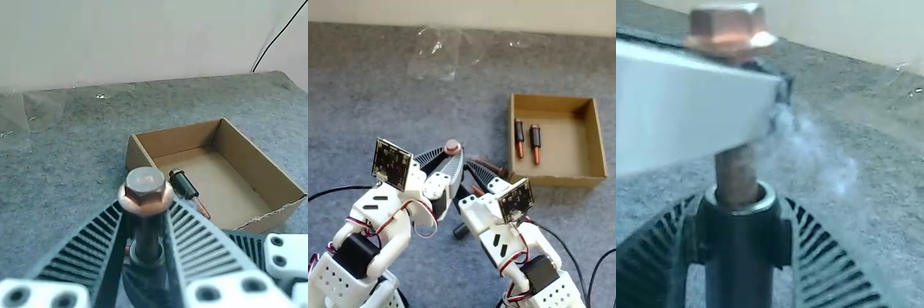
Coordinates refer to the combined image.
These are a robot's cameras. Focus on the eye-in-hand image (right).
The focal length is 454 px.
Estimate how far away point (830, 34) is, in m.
0.527
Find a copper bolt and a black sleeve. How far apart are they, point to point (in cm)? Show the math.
Copper bolt: pixel (730, 32), depth ≈ 9.8 cm
Black sleeve: pixel (737, 262), depth ≈ 11.0 cm
Gap across the image ≈ 5.3 cm
Depth gap = 11.0 - 9.8 = 1.2 cm
Distance = sqrt(gap across the image^2 + depth gap^2) = sqrt(5.3^2 + 1.2^2) = 5.4 cm
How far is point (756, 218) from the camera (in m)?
0.110
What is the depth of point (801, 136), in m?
0.390
